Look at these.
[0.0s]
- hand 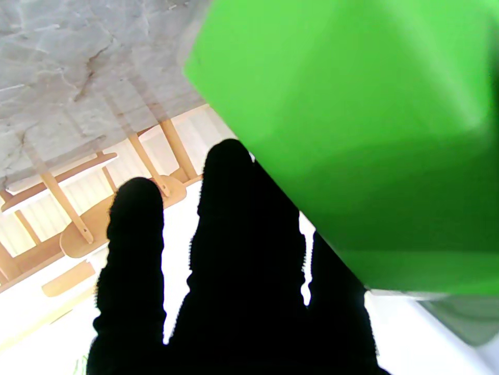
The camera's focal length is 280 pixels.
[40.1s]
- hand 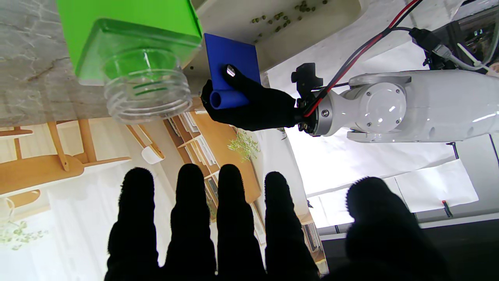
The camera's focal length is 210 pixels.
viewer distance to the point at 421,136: 12.4in
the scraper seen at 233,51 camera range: 13.0in
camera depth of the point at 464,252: 90.2in
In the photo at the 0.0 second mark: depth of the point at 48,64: 7.7in
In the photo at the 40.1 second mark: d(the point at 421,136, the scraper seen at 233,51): 12.3in
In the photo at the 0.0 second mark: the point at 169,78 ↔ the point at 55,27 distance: 6.1in
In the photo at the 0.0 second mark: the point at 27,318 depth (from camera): 14.4in
